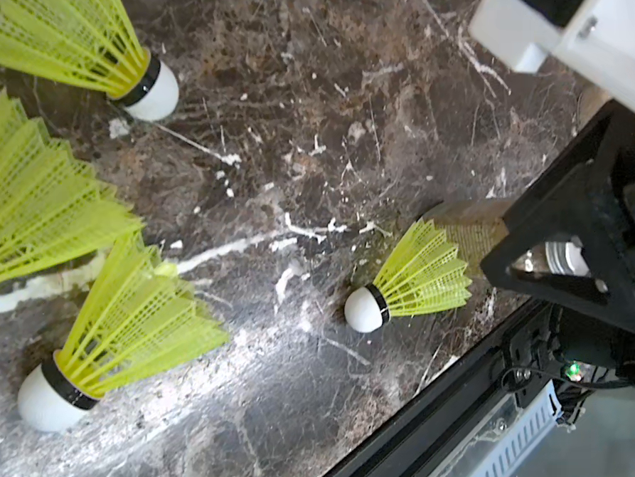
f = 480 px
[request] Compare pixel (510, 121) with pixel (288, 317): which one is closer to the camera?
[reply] Pixel (288, 317) sits closer.
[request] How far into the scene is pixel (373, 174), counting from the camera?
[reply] 13.0 in or so.
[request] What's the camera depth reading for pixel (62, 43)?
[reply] Close to 7.3 in.
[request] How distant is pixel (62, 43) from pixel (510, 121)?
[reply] 14.5 in or so.
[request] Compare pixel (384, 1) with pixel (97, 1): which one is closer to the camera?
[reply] Pretty sure it's pixel (97, 1).
